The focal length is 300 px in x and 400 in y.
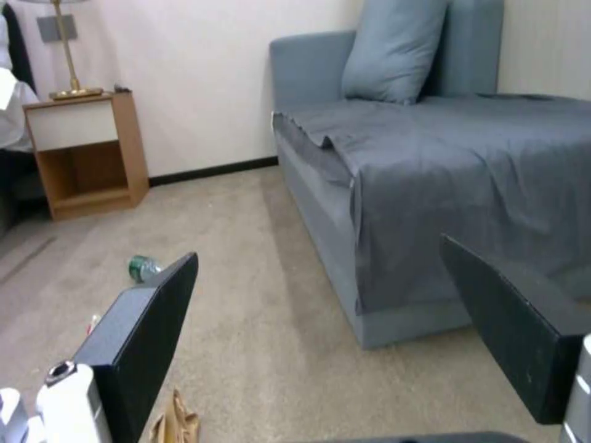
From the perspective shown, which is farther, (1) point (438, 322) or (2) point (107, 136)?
(2) point (107, 136)

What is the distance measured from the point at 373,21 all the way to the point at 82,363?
1.585 m

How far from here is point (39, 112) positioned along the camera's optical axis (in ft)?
4.562

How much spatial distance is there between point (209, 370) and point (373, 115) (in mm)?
717

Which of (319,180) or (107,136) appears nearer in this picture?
(319,180)

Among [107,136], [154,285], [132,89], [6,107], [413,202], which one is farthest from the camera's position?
[132,89]

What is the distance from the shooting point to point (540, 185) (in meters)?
0.535

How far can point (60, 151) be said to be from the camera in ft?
5.245

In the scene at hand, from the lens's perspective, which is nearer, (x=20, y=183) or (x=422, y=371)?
(x=422, y=371)

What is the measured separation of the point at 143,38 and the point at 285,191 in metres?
1.054

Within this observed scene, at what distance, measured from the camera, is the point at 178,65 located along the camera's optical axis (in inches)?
69.31

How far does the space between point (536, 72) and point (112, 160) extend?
2016 millimetres

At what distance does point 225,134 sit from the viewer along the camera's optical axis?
75.01 inches

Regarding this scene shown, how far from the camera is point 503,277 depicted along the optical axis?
92 mm

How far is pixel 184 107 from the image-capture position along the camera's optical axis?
5.974 ft

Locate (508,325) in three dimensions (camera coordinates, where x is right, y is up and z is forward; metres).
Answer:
(0.064, -0.024, 0.090)

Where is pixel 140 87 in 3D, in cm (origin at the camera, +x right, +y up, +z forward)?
(-89.8, 57.0, 174.7)

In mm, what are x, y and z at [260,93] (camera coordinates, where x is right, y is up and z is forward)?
(-216, 585, 1889)

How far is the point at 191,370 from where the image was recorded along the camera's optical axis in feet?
2.093

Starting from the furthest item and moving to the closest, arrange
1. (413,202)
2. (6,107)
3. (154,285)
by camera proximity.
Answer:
(6,107)
(413,202)
(154,285)

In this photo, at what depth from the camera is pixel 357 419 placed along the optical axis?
508mm

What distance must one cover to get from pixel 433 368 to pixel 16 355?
3.131 feet

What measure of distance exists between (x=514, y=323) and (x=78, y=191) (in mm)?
2080
